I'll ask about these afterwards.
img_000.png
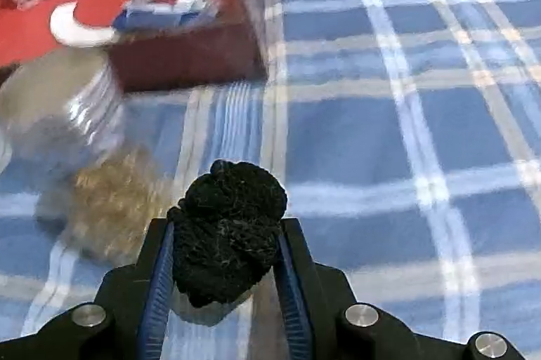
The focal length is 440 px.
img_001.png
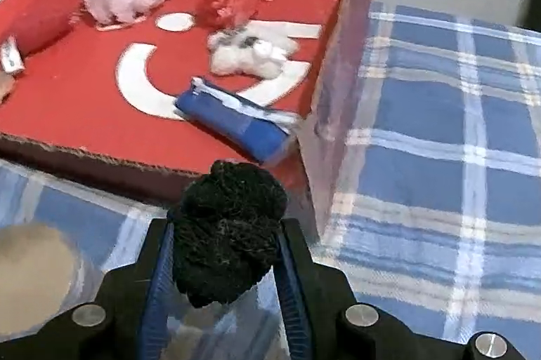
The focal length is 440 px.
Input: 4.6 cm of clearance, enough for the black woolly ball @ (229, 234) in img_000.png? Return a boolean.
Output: true
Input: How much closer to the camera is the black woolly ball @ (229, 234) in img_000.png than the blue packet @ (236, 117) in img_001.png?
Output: 12.3 cm
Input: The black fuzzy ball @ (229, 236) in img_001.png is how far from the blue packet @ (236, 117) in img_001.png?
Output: 12.7 cm
